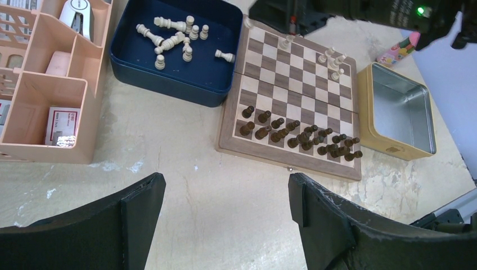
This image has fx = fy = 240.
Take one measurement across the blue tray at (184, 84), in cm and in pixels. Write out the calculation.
Physical size ≈ 16.9 cm
Opposite edges: (115, 32), (214, 53)
Size in pixels = √((214 - 115)² + (53 - 32)²) = 101 px
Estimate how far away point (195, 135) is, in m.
0.40
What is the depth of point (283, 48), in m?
0.49
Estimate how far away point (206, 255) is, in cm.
35.4
